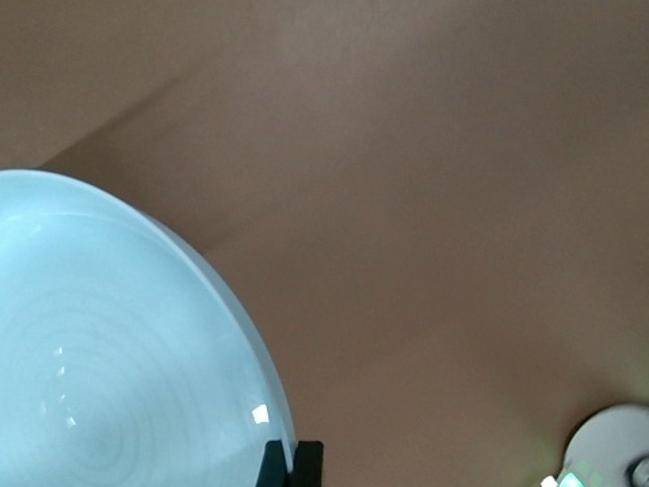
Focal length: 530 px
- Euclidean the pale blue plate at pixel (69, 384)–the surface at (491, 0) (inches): 22.1
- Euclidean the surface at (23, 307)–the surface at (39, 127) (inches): 17.6
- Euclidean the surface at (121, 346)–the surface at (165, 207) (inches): 16.9
